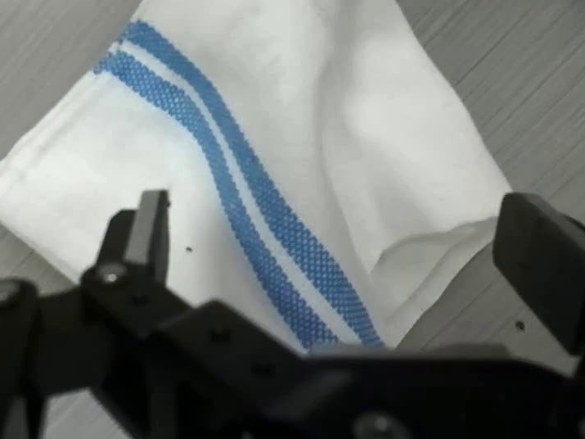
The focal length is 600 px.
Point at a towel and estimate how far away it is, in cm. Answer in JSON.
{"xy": [266, 101], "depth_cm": 17.6}
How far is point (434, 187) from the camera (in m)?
0.198
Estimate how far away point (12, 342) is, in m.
0.093
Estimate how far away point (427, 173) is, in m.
0.199
